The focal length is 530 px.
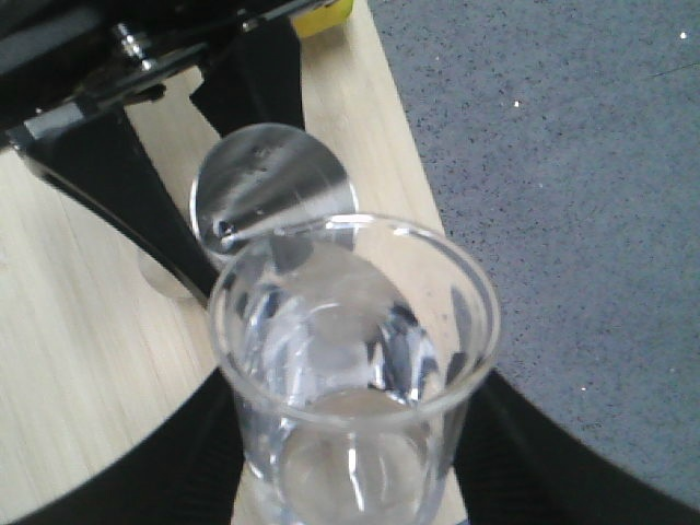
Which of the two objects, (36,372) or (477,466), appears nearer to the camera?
(477,466)

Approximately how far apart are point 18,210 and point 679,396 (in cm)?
44.7

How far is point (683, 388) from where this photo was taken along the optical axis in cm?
40.9

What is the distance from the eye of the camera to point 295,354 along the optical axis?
4.46 inches

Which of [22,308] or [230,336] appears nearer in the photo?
[230,336]

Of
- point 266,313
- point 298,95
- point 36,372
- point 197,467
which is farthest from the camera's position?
point 36,372

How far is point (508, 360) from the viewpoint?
35.3 centimetres

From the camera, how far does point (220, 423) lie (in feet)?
0.296

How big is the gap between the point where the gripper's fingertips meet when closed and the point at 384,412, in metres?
0.011

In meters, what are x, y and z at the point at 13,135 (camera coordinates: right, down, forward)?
(-0.076, -0.026, 0.121)

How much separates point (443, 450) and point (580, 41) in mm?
386

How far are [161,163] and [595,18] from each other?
33.4 centimetres

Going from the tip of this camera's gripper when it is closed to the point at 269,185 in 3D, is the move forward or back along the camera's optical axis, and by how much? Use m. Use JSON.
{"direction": "forward", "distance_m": 0.032}

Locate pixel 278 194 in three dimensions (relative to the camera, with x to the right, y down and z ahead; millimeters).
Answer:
(-21, -16, 151)

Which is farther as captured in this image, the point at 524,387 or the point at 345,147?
the point at 524,387

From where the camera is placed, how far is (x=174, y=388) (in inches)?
10.22

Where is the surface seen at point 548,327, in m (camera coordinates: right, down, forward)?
(0.133, 0.052, 0.367)

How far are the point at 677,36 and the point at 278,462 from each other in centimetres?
48.6

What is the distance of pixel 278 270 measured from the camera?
106 millimetres

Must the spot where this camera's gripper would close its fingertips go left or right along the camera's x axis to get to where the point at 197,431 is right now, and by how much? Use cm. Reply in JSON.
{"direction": "left", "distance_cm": 2.5}

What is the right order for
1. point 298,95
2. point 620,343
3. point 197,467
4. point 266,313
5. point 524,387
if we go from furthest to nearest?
point 620,343
point 524,387
point 298,95
point 266,313
point 197,467

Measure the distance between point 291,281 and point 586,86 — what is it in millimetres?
363

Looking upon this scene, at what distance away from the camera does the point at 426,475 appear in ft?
0.324

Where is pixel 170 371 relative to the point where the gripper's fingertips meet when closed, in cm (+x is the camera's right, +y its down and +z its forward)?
(-8.9, 2.6, 14.2)

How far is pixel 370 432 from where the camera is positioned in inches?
3.05

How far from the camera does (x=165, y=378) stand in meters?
0.259
